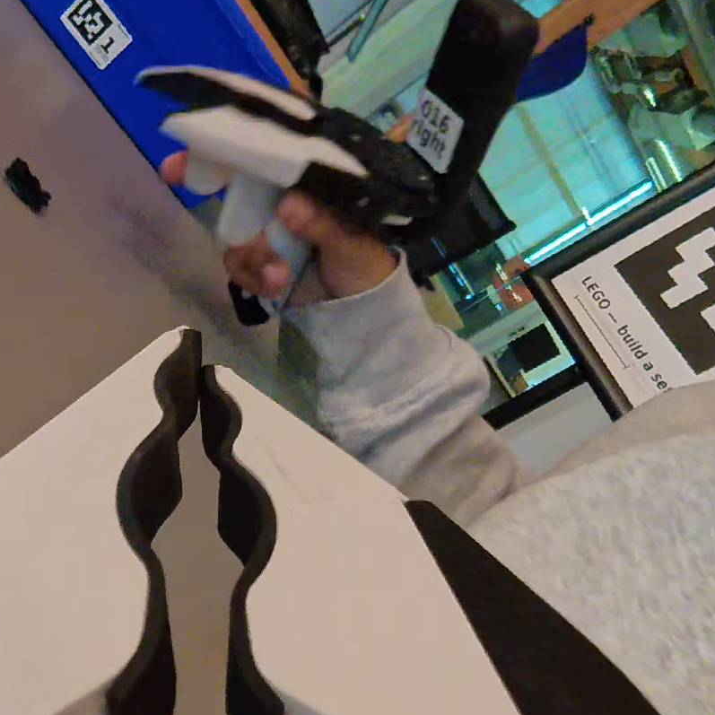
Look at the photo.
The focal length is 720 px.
Which object, pixel (586, 452) or pixel (690, 84), has more distance to the camera?
pixel (690, 84)
Which object, pixel (374, 287) or pixel (1, 265), has more distance to the camera?
pixel (374, 287)
Which object, pixel (114, 254) or pixel (463, 424), has more distance to the camera?
pixel (463, 424)
At what distance from the camera does pixel (446, 617) appear in inches? No need to be exact. Number only.
3
Pixel (1, 265) to pixel (586, 452), how far in inches? No need to be exact. Number only.
12
